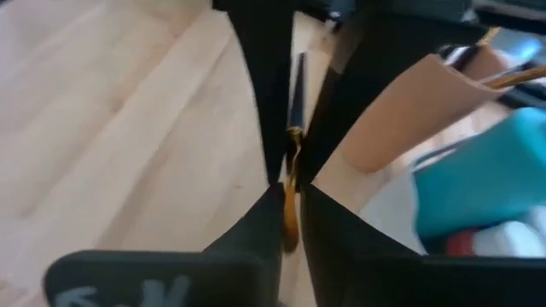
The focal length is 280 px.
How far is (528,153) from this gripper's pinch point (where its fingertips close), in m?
0.119

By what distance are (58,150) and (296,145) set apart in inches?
7.49

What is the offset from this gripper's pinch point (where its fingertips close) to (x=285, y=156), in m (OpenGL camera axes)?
(-0.005, 0.018, 0.000)

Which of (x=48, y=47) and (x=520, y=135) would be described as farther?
(x=48, y=47)

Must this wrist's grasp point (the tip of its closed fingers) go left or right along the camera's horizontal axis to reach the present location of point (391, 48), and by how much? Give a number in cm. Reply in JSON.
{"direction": "right", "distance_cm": 2.4}

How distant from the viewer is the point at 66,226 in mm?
178

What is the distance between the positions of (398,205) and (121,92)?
9.46 inches

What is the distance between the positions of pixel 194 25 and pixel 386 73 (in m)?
0.279

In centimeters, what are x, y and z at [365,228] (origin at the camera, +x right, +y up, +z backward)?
(2.2, -1.7, -6.5)

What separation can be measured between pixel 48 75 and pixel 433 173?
0.306m

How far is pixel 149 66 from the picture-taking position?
26.0 centimetres

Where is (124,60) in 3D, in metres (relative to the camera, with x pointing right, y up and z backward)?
(-0.137, 0.088, -0.256)

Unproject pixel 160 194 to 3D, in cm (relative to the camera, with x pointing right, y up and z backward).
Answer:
(-8.2, -3.0, -20.5)

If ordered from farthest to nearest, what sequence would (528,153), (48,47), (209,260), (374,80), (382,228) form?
(48,47), (382,228), (528,153), (374,80), (209,260)

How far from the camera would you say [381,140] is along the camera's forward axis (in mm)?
238

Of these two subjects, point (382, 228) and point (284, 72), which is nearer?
point (284, 72)

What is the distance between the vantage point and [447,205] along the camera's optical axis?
0.179 m

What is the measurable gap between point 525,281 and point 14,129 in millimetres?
277

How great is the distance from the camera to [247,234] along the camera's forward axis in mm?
62

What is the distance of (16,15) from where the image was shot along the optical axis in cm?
24.8

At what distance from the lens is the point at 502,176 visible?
14.7 centimetres

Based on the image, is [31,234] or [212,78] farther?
[212,78]

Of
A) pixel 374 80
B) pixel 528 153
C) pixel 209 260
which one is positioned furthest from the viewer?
pixel 528 153

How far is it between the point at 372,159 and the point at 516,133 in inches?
4.91

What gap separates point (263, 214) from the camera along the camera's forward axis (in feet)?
0.233

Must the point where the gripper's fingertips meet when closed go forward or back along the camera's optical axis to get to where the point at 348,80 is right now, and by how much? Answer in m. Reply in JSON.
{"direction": "back", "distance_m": 0.023}

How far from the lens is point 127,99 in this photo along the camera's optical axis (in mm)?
237
